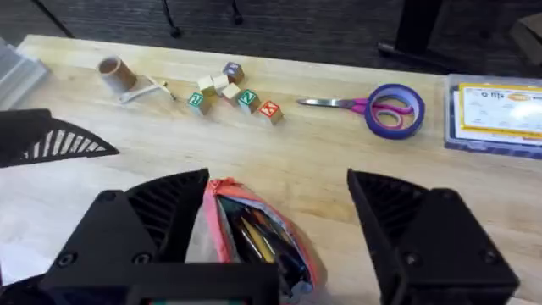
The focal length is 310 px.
> How far from the camera would you say the tape roll at <115, 73> is? Report lengths in centimeters. Digits only.
66.0
> How much more distant than point <423, 168> is point <436, 64>? Report lengths in centimeters. Digits only.
104.8
> Give me the depth of point <208, 207>. Report lengths in centimeters. Digits only.
47.2
> Camera-to-point <196, 257> range? Report lengths in centimeters. Digits only.
50.6
> Q: distance between the tape roll at <115, 73> and point <436, 64>? Report lengths in centimeters. Digits only.
148.4
> Depth estimate for point <512, 13>, please. Report lengths in centimeters. Digits only.
169.7
